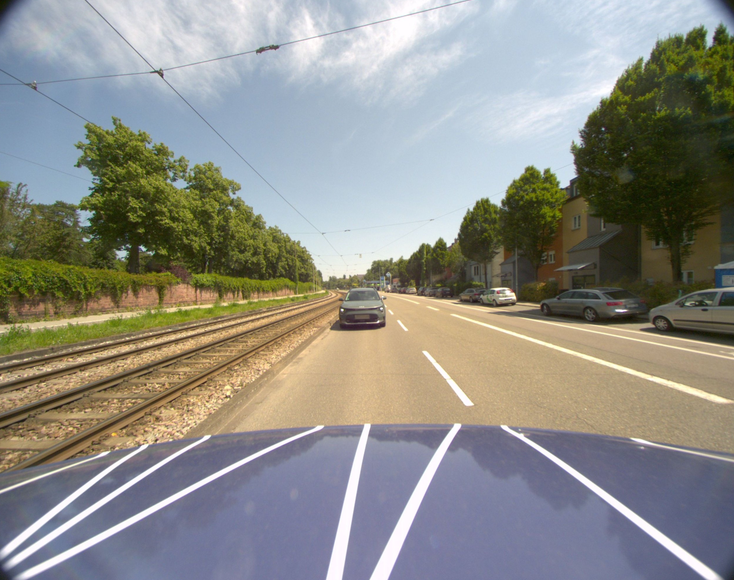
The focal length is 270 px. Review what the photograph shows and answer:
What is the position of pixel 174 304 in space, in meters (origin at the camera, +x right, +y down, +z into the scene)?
(-15.26, 1.16, 21.19)

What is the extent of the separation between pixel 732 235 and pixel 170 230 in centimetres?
3627

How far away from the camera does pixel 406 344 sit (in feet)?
25.3

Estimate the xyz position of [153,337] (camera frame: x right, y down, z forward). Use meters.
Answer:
(-7.91, 1.74, 9.88)

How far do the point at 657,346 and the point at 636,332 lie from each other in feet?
10.3

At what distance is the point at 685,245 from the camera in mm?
13682

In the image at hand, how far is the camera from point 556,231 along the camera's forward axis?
22745 mm

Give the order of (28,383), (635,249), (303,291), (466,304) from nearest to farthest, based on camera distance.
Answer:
(28,383), (635,249), (466,304), (303,291)

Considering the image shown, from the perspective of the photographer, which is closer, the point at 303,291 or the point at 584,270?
the point at 584,270

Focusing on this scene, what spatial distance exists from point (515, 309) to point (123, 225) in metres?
30.7

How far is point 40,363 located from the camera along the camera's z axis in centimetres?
661

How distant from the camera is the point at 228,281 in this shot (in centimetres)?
2921

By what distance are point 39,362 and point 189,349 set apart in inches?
123

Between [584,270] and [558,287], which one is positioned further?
[558,287]

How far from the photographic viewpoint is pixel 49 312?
1261 cm

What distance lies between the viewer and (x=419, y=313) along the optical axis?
16291mm

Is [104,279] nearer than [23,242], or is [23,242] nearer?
[104,279]

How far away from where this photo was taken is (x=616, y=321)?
12265 millimetres

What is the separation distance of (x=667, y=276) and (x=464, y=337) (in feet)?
56.6

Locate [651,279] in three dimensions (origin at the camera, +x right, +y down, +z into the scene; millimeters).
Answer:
(18401, -687, 17173)

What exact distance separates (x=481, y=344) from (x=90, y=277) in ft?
63.9

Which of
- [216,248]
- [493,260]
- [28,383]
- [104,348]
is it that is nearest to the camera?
[28,383]

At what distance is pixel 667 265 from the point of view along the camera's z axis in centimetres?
1622
